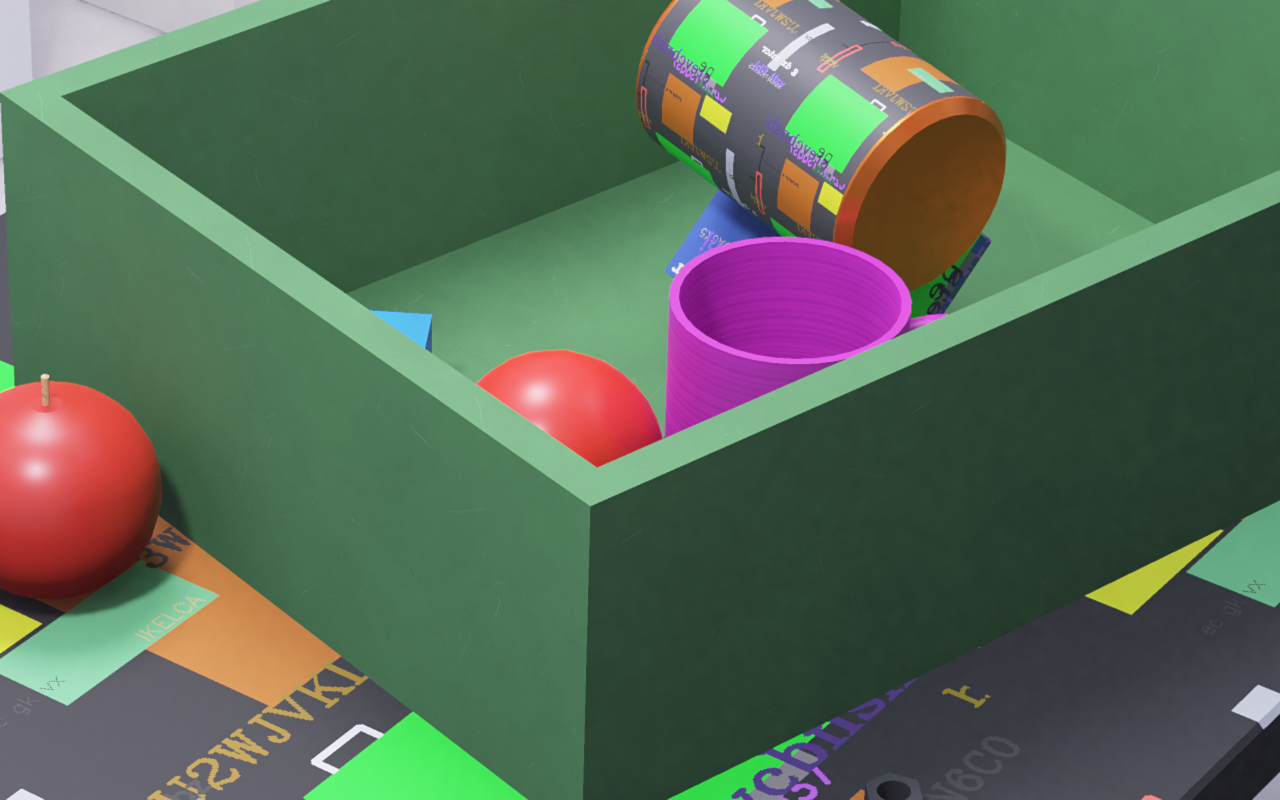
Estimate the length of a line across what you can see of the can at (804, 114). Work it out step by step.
True size ≈ 12.7 cm
Edge pixels: (662, 15), (977, 235)
Size in the image = √((977 - 662)² + (235 - 15)²) = 384 px
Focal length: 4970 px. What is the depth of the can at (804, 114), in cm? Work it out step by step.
Distance = focal length × true size / size in the image = 4970 × 12.7 / 384 = 164.4 cm
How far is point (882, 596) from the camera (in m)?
1.516
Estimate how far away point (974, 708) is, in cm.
153.4
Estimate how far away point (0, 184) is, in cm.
297.2
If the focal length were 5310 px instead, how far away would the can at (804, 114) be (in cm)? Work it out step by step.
Distance = focal length × true size / size in the image = 5310 × 12.7 / 384 = 175.6 cm
